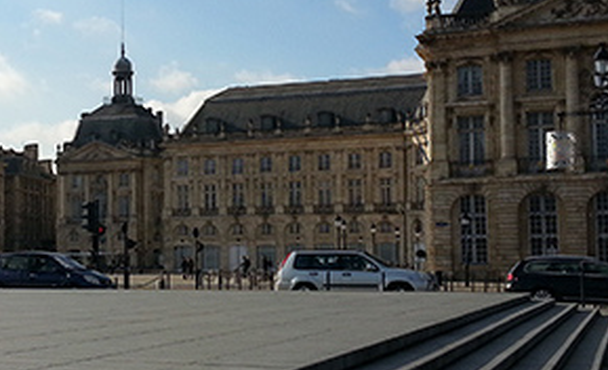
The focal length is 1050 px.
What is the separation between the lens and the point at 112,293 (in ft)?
86.5

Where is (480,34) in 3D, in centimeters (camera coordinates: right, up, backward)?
(926, 797, -5710)

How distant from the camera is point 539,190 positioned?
56.5m

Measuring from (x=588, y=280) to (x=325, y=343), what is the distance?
2303 cm

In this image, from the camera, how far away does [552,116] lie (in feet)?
186

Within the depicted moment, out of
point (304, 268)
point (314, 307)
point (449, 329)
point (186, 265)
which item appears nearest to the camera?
point (449, 329)

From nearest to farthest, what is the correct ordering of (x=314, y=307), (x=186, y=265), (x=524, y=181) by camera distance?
1. (x=314, y=307)
2. (x=524, y=181)
3. (x=186, y=265)

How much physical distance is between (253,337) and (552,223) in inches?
1861

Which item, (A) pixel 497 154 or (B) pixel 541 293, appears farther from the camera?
(A) pixel 497 154

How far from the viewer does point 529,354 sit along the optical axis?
1441cm

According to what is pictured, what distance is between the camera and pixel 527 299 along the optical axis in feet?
77.1

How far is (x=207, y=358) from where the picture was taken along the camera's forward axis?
9.05 metres

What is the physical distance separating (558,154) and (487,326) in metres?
3.14

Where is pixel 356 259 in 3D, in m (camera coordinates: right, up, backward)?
(1.56, -2.26, -32.29)

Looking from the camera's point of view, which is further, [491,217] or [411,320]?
[491,217]

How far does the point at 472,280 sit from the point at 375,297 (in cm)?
3183

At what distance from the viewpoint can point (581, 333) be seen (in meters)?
18.7

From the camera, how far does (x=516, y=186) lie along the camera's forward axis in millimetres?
56544

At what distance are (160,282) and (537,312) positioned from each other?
25028 mm

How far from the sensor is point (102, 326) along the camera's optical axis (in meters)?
13.2

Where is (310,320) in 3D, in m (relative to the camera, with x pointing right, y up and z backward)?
(0.07, -1.84, -14.40)

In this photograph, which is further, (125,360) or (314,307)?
(314,307)

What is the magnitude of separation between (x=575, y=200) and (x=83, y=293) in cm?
3532
